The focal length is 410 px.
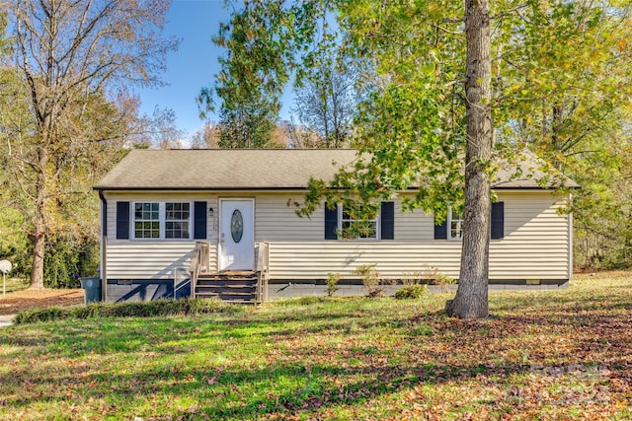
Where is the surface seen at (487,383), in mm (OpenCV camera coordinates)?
(1692, 1707, 4078)

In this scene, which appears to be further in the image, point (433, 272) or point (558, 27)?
point (433, 272)

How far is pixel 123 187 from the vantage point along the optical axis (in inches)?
448

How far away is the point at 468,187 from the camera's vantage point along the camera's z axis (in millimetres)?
6527

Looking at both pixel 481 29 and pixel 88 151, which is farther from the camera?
pixel 88 151

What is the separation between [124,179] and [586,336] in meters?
11.3

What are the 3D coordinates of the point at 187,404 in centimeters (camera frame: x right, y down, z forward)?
(-122, 183, 389)

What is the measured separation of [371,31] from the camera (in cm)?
676

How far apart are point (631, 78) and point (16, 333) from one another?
13.9 meters

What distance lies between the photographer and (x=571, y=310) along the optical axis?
736cm

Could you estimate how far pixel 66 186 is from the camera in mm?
17203

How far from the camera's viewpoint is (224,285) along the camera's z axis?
10.8 m

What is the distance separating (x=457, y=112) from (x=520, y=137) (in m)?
11.6

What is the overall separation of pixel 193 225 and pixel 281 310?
4.20 metres

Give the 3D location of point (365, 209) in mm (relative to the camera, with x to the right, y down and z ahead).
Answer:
(825, -16, 6832)

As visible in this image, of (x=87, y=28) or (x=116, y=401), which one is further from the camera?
(x=87, y=28)

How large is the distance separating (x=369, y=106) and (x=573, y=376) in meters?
4.54

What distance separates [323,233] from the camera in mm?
11859

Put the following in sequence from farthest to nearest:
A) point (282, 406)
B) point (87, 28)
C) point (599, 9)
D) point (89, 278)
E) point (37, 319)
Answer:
point (87, 28), point (89, 278), point (37, 319), point (599, 9), point (282, 406)

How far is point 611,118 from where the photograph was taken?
1510 centimetres

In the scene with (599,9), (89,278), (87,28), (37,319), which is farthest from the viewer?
(87,28)

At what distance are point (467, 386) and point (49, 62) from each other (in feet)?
62.1

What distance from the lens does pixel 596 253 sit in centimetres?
1880
